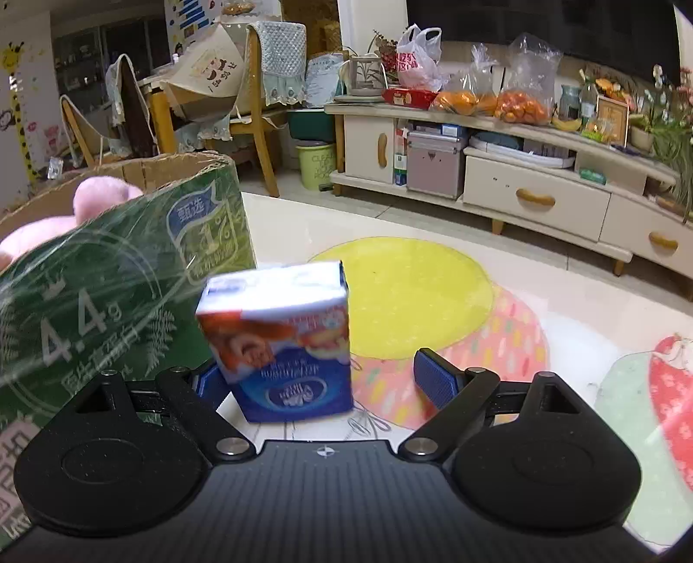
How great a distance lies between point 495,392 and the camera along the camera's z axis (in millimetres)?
85

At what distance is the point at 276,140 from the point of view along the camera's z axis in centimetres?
163.9

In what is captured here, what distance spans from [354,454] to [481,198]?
1150 mm

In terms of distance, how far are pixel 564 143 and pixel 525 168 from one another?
168mm

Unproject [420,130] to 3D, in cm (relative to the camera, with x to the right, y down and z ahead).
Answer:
(32.9, -53.0, 105.1)

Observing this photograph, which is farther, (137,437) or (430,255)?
(430,255)

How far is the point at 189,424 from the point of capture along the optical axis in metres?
0.069

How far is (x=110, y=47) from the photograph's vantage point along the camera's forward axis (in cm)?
232.5

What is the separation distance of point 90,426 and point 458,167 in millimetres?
1159

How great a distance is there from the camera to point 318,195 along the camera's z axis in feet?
4.791

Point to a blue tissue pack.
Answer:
(277, 342)

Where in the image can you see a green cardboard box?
(117, 277)

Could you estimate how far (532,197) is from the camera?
88.8 cm

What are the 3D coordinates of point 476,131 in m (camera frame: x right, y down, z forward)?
(0.519, -0.517, 0.978)

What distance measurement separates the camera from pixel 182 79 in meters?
1.053

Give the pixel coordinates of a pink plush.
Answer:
(78, 212)

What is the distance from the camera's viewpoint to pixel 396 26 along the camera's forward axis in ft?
3.552

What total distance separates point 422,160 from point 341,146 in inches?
15.30

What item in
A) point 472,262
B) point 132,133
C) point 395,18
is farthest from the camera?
point 132,133

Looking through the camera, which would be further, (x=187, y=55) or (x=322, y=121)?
(x=322, y=121)
